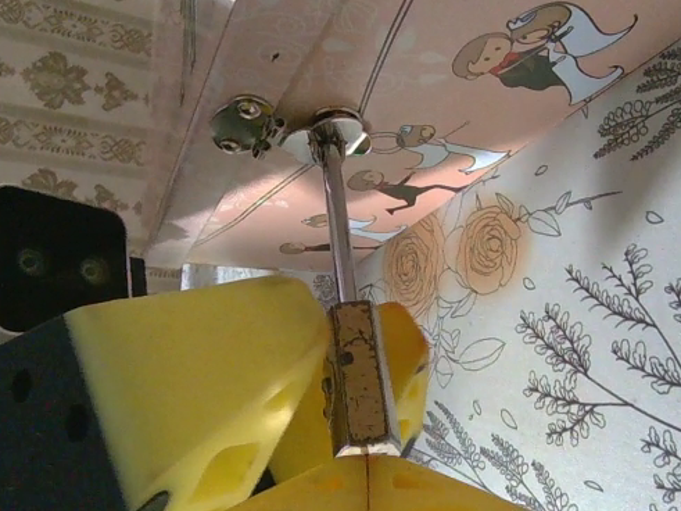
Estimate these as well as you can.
distance camera the padlock at (x=359, y=377)
Report lengths in cm. Number only. Answer: 9.5
Q: distance between pixel (x=291, y=45) and the padlock at (x=359, y=377) in cm? Number only. Answer: 6.3
How much distance separates the camera from pixel (x=608, y=136) in cm? Number only. Answer: 12.3
